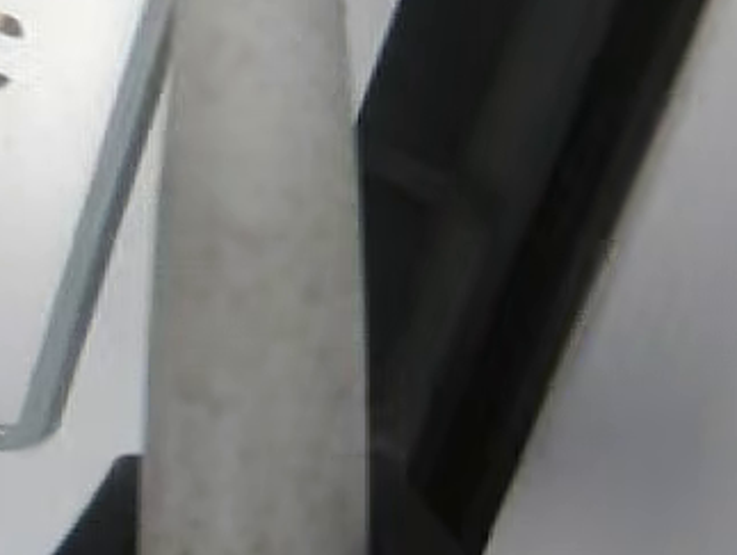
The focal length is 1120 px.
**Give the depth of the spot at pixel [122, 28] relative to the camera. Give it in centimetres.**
I'd estimate 31 centimetres.

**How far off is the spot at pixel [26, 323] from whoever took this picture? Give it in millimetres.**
I'd estimate 321 millimetres.

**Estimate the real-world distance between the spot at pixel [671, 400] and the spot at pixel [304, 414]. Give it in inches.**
Around 10 inches.

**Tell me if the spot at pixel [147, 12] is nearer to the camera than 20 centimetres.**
no

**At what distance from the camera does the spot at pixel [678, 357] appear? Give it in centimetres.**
That's 33 centimetres.

